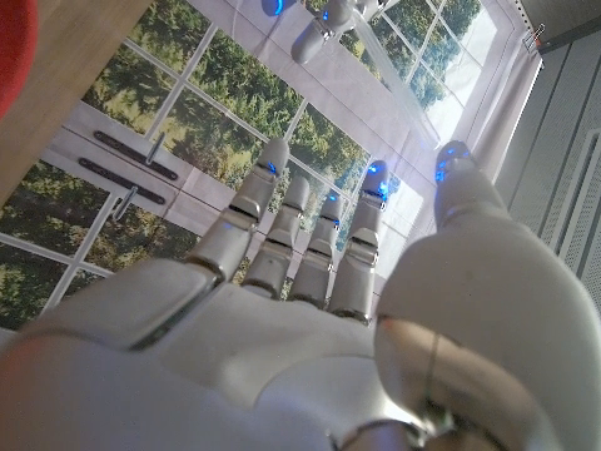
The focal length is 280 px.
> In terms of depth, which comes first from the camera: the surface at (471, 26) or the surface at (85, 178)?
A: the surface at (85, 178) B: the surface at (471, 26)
A
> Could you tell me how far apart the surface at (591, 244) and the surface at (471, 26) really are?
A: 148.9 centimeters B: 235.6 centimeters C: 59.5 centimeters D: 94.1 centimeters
D
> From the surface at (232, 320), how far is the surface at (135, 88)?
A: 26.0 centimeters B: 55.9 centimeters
B
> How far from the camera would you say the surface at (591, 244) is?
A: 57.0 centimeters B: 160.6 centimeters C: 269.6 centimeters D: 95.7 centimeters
D
